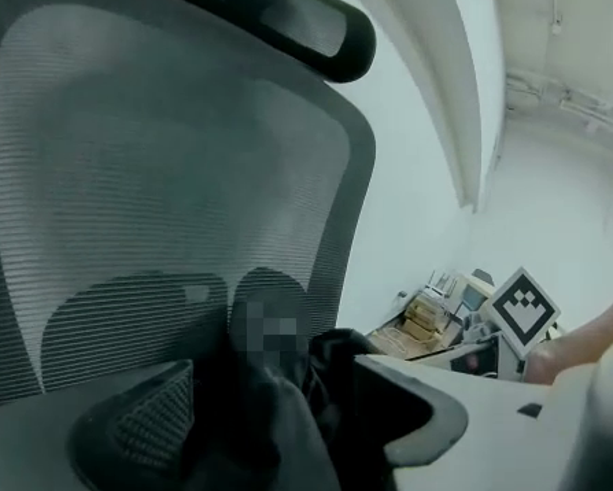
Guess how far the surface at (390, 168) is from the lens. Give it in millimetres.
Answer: Its depth is about 603 mm.
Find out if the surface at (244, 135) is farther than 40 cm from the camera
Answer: No.
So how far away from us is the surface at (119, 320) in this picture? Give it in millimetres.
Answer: I'd estimate 107 mm.
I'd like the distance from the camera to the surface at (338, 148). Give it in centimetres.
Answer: The surface at (338, 148) sits about 31.6 cm away.
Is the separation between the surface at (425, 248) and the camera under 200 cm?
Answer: Yes.
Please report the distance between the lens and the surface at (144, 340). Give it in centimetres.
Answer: About 11.8 cm.
